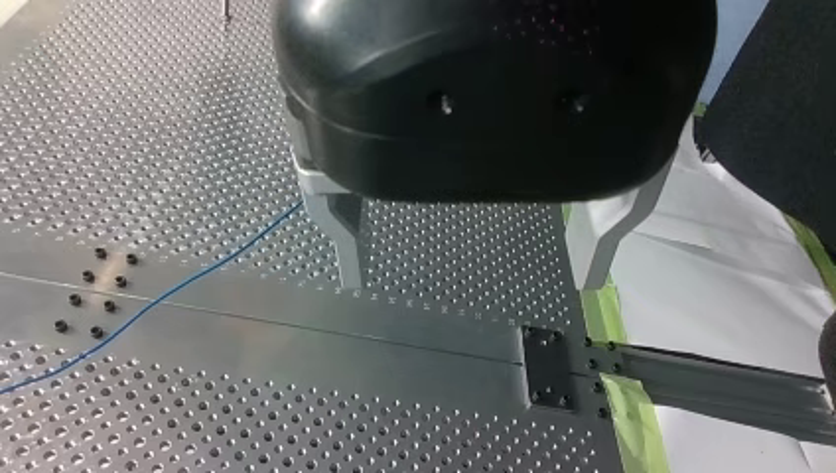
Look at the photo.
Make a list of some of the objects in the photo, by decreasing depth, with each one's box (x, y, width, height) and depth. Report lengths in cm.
1. black metal bracket: [521, 327, 55, 85]; 66.0 cm
2. green tape: [601, 374, 69, 99]; 63.4 cm

